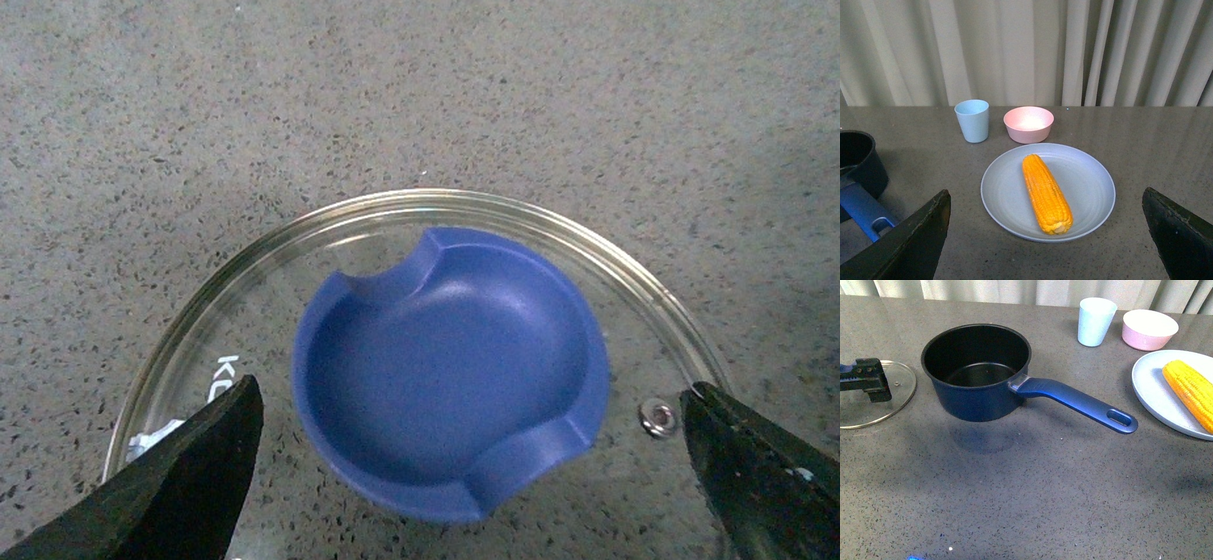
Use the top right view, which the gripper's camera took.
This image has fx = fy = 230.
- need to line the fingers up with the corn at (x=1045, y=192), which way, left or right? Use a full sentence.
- For alignment with the corn at (x=1045, y=192), the direction of travel is right.
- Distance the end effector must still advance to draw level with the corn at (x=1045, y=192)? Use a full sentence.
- The along-axis distance from the fingertips to the corn at (x=1045, y=192) works out to 19.6 cm.
